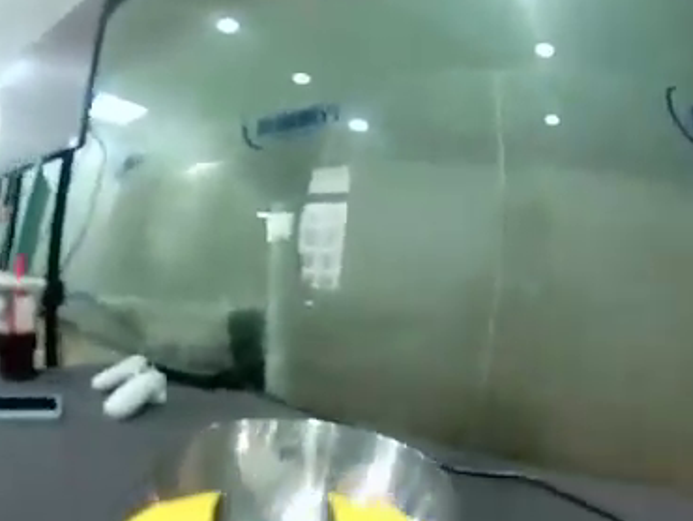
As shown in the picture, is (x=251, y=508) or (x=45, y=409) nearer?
(x=251, y=508)

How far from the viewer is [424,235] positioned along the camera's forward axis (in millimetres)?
606

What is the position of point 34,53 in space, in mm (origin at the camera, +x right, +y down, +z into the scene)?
(-745, -582, 670)

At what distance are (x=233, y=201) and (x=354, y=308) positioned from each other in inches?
14.42

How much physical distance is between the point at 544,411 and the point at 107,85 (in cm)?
166.7

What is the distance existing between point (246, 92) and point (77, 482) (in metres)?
0.822

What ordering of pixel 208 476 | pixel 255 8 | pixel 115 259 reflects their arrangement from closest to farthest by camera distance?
pixel 208 476, pixel 255 8, pixel 115 259

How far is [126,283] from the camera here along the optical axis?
3.346ft

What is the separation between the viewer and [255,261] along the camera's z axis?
0.776 meters

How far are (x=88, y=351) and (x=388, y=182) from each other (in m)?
1.120

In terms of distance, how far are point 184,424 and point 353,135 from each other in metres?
0.547

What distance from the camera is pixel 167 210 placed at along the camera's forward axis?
0.939 meters

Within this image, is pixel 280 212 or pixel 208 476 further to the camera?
pixel 280 212

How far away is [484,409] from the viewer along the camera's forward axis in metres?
0.530

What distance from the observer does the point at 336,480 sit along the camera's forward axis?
288 mm

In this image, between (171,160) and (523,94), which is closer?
(523,94)

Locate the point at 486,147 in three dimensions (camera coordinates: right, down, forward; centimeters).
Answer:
(21.9, -17.7, 56.6)

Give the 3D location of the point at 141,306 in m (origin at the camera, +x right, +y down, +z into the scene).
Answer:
(-0.559, 0.116, 0.970)

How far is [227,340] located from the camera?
802mm

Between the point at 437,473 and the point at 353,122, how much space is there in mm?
594

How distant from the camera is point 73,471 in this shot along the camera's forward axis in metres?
0.280

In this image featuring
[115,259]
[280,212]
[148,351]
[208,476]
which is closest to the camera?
[208,476]

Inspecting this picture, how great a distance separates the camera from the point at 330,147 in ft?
2.314
